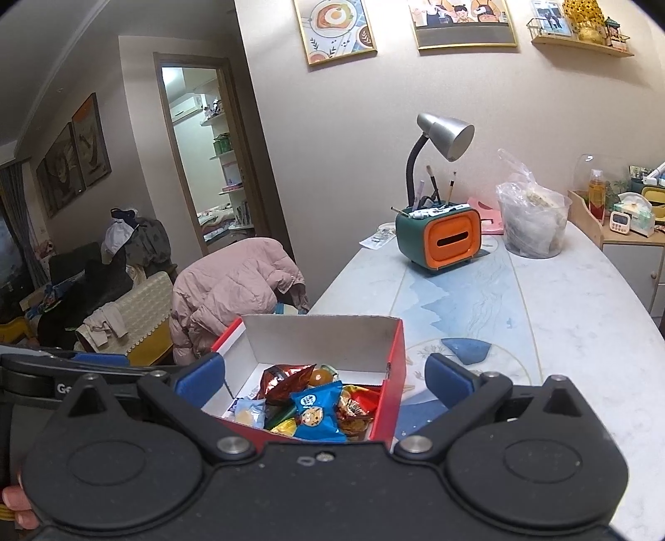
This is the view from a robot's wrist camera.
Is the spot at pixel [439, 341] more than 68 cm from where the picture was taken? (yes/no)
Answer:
No
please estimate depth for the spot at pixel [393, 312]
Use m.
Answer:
Approx. 0.631 m
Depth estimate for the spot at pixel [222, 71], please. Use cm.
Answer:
Approx. 224.2 cm
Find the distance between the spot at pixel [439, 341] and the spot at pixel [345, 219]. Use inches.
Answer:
Approx. 35.3 in
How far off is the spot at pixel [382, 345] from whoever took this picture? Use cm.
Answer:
Approx. 45.4 cm
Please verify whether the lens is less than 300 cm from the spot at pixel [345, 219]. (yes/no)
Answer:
Yes
